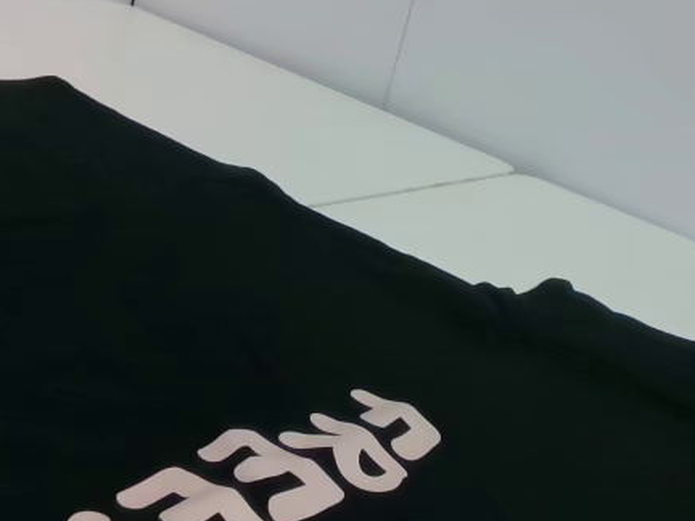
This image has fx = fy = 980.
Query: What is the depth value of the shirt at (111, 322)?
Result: 44.4cm
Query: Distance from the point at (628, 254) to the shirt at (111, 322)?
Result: 47.7cm
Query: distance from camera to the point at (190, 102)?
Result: 85.8cm
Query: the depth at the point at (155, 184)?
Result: 62.5cm
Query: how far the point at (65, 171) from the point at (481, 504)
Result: 34.7cm
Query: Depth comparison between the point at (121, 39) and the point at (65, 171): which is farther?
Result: The point at (121, 39)
